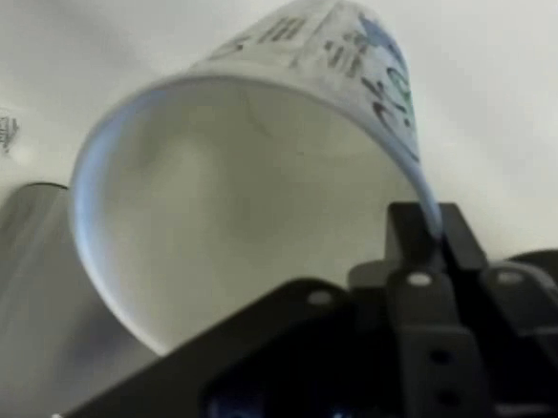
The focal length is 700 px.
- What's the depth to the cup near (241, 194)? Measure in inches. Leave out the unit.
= 8
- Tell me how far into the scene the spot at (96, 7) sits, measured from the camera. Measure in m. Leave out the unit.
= 0.38
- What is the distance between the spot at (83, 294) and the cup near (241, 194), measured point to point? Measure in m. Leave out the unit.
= 0.24
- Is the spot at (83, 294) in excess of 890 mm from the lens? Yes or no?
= no
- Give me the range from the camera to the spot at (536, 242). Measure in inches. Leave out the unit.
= 18
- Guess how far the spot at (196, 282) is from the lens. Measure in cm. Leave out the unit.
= 19
